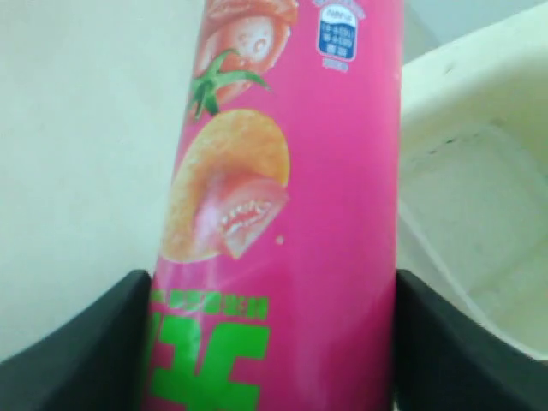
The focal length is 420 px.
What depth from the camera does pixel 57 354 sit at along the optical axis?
0.237 feet

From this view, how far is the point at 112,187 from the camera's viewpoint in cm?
35.1

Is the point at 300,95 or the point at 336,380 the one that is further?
the point at 300,95

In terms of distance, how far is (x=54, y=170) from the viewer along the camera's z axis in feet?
1.15

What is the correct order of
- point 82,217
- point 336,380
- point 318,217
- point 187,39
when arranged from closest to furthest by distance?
point 336,380, point 318,217, point 82,217, point 187,39

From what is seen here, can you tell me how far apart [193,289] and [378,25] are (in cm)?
8.0

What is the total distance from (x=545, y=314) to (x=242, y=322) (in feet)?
1.13

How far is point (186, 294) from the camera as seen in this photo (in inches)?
3.45

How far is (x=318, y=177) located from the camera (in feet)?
0.30

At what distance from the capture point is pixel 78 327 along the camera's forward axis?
81mm

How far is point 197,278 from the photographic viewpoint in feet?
0.29

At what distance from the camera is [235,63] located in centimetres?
10.1

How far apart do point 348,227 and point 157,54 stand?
371mm

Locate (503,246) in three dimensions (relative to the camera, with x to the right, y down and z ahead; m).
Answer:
(0.199, 0.051, 0.366)

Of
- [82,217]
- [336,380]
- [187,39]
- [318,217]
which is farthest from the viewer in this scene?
[187,39]

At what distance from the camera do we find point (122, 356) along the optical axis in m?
0.09

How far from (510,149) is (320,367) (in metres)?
0.41

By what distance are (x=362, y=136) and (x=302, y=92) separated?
0.02 metres

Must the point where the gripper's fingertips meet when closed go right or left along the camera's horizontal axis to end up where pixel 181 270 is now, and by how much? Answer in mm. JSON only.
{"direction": "left", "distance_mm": 19}

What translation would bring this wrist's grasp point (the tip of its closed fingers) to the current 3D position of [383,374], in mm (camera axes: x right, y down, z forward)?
(25, 9, -27)

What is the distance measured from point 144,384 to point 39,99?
0.36m

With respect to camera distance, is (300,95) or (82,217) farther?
(82,217)

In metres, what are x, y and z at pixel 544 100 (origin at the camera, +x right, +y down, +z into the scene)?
(0.235, -0.075, 0.369)

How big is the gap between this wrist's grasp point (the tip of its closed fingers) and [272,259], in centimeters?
3.9

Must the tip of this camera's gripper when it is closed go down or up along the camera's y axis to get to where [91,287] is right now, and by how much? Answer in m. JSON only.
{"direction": "down", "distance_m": 0.042}

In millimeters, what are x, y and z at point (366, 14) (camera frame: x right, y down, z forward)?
(24, -44, 108)

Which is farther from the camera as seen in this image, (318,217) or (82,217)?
(82,217)
